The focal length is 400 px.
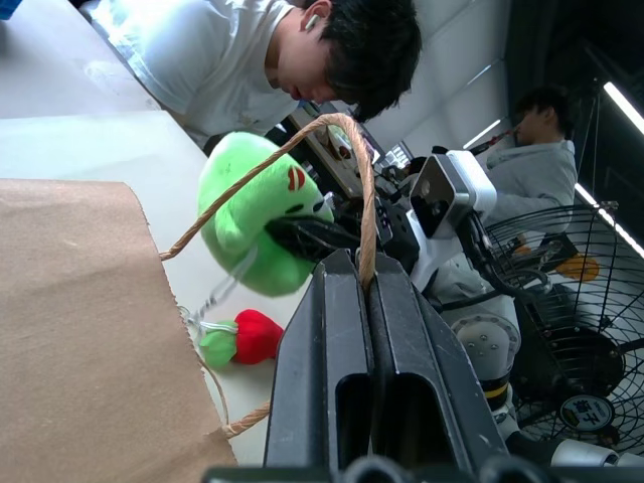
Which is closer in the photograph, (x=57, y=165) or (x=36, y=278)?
(x=36, y=278)

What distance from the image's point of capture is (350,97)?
74.8cm

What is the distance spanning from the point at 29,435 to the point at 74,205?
83 millimetres

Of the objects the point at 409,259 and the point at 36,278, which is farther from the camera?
the point at 409,259

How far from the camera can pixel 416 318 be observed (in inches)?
2.74

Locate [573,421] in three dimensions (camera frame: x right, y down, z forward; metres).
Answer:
(0.359, 0.256, 0.568)

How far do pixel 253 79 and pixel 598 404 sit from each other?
81.2 cm

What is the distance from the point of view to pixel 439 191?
264 mm

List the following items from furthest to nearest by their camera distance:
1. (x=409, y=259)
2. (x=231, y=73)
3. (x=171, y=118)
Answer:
1. (x=231, y=73)
2. (x=171, y=118)
3. (x=409, y=259)

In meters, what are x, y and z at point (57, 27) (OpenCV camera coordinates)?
(-0.322, -0.262, 0.477)

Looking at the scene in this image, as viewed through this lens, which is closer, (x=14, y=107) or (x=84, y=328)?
(x=84, y=328)

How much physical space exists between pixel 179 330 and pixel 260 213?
0.299 feet

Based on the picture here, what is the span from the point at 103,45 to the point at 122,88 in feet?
0.29

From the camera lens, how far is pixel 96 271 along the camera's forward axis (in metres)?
0.14

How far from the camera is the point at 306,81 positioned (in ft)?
2.51

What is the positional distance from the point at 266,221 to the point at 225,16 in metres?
0.63

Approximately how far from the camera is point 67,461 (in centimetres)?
10.8

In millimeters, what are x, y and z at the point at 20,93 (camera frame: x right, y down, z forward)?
(-268, -134, 349)

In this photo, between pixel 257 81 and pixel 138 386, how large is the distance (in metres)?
0.79

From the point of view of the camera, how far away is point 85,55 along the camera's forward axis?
1.618 feet

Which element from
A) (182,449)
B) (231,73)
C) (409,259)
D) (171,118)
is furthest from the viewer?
(231,73)

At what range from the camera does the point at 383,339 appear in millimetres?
66

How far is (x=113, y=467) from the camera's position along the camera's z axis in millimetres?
112
